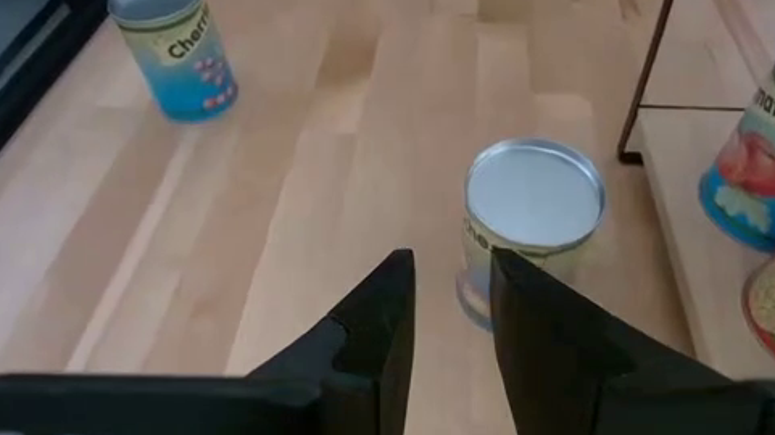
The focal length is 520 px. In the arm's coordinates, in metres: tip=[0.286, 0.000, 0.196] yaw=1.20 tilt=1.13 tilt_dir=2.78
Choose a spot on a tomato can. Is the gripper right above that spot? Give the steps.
Tomato can: at (534, 182)
Spot straight below the gripper: below the picture
Error right in the picture ~ 0.053 m
Error up in the picture ~ 0.115 m
Picture right, in the arm's axes = (cos(yaw), sin(yaw)) = (cos(1.20), sin(1.20)) = (0.362, 0.932)
Picture up, in the arm's axes = (-sin(yaw), cos(yaw)) = (-0.932, 0.362)
Move = error right * picture right + error up * picture up = 0.053 * (0.362, 0.932) + 0.115 * (-0.932, 0.362) = (-0.088, 0.091) m
Target = tip + move = (0.286, 0.000) + (-0.088, 0.091) = (0.198, 0.091) m
Distance to move = sqrt((-0.088)**2 + 0.091**2) = 0.127 m
Lined up (within 0.02 m)? 0.127 >= 0.02, so no
